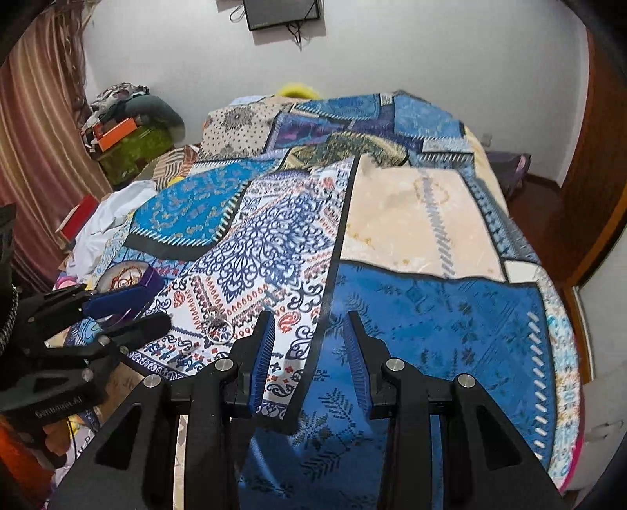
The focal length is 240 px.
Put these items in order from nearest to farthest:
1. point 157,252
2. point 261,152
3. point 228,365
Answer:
point 228,365, point 157,252, point 261,152

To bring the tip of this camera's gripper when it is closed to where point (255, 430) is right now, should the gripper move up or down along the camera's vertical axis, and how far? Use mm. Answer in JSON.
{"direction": "down", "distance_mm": 52}

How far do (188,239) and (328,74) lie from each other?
1.341 m

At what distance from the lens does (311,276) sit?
189 millimetres

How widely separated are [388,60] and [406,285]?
142.4 cm

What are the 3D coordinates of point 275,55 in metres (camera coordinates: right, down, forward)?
(-0.178, -1.192, 1.035)

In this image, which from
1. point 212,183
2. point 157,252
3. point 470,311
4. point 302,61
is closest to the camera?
point 470,311

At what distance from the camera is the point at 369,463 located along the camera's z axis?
0.276 ft

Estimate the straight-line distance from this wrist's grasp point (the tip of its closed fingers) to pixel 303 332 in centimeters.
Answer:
3.4

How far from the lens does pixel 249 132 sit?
0.581 meters

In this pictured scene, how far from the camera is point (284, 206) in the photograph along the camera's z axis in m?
0.243

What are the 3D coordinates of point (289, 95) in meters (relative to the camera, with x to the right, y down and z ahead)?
(-0.101, -0.995, 1.223)

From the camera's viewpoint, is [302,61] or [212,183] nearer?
[212,183]

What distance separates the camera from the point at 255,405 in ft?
0.210

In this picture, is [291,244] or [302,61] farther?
[302,61]

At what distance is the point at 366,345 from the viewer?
9.2 cm

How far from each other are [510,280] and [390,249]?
0.128 meters

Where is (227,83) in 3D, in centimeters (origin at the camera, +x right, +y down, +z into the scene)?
(-50.7, -113.3, 119.7)

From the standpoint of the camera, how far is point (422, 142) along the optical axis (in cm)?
48.3

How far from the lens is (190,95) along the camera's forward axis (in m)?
1.263

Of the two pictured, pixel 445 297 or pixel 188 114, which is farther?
pixel 188 114

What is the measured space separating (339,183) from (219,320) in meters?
0.196

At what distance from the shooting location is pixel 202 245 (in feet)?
0.976

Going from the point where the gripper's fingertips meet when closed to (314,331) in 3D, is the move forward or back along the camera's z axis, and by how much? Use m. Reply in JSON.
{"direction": "forward", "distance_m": 0.030}

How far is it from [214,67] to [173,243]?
1488 mm

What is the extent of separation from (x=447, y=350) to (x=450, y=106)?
1.575 meters

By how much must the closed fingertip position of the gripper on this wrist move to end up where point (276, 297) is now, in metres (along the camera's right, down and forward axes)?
(-0.024, -0.007, 0.054)
